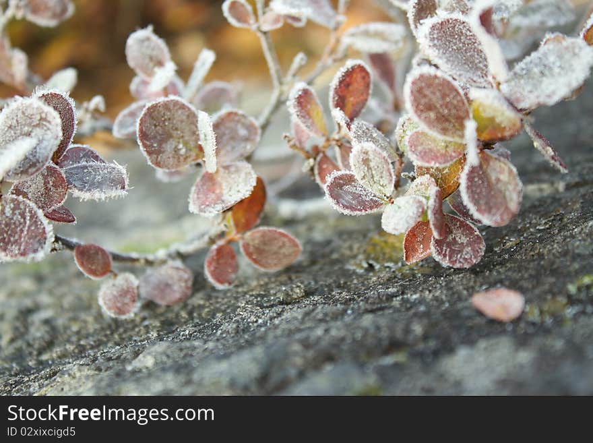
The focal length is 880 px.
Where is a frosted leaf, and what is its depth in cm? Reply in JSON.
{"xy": [490, 187], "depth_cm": 15.0}
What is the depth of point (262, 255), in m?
0.189
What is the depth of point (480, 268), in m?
0.163
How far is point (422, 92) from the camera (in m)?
0.148
